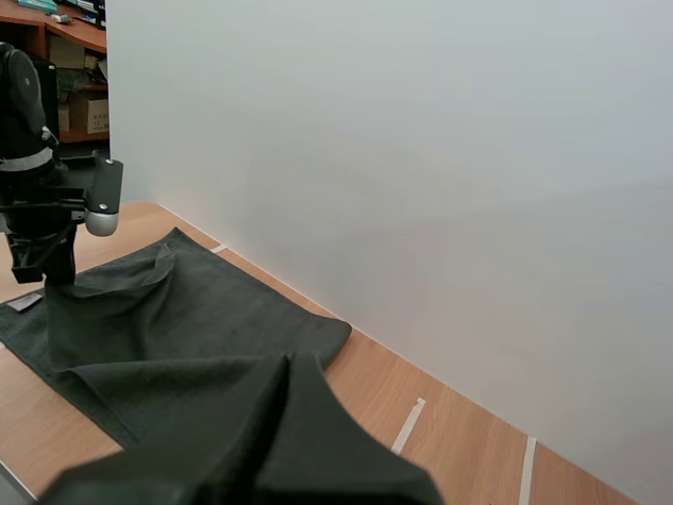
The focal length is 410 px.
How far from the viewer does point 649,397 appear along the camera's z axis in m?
0.51

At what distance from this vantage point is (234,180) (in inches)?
28.48

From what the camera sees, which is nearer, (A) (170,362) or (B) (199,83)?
(A) (170,362)

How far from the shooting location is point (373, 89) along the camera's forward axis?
1.801ft

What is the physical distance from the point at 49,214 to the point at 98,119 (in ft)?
7.37

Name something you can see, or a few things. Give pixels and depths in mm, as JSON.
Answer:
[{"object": "towel", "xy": [208, 316], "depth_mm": 615}]

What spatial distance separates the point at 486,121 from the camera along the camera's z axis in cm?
49.4

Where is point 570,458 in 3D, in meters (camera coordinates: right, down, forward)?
(0.338, 0.298, 0.582)

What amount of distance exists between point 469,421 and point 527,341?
0.15 metres

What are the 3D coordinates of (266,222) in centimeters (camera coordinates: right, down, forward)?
(-12.2, -5.2, 71.9)

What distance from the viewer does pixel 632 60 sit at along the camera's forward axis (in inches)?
16.15

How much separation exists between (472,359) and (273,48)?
54.5cm

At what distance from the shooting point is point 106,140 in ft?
8.08

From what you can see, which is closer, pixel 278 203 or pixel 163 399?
pixel 163 399

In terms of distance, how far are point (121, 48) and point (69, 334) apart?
53.4cm

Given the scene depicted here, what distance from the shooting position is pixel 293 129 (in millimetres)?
629

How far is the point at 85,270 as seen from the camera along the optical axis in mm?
620

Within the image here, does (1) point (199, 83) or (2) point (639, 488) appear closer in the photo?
(2) point (639, 488)
